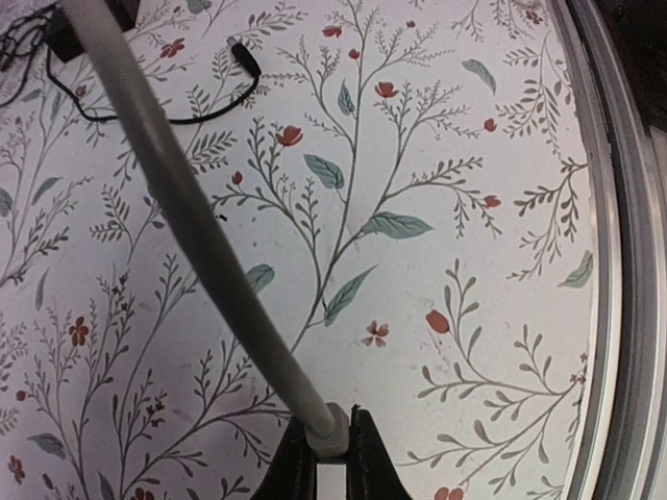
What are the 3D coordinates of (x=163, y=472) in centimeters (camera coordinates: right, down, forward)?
(-7.4, 10.0, 12.2)

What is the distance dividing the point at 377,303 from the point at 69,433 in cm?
16.6

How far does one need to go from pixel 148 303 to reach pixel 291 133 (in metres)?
0.105

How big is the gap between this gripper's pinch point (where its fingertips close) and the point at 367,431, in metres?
0.019

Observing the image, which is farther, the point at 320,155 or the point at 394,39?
the point at 394,39

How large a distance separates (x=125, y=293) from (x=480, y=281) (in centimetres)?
16.0

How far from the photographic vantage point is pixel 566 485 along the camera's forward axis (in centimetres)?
11.0

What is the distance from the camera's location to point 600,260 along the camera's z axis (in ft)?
0.458

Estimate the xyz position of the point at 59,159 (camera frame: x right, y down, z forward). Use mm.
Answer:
(-169, -53, 173)

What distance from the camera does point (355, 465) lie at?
6.8 cm

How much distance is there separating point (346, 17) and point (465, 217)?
146 mm

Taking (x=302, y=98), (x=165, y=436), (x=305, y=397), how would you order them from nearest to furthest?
(x=305, y=397) < (x=165, y=436) < (x=302, y=98)

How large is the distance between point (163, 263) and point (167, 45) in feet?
0.498

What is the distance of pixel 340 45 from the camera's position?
0.602 feet

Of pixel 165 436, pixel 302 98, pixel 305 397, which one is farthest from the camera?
pixel 302 98

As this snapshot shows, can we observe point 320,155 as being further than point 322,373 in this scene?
Yes

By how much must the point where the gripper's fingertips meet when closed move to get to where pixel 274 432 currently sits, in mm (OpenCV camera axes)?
(-23, 23, 34)

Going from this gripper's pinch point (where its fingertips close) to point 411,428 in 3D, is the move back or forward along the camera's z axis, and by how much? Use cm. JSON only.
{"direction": "forward", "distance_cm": 3.2}

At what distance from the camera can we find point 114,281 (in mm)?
148

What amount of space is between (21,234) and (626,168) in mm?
363

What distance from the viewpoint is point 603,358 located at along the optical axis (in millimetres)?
126

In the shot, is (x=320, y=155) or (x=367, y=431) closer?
(x=367, y=431)

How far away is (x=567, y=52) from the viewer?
180 mm

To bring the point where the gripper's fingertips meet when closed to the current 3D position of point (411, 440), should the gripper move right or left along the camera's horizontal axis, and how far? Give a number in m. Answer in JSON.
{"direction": "right", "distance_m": 0.032}

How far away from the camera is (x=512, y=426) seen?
12.2 centimetres

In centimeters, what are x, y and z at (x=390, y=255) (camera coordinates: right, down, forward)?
(2.5, 0.5, 14.6)

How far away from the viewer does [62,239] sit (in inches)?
6.18
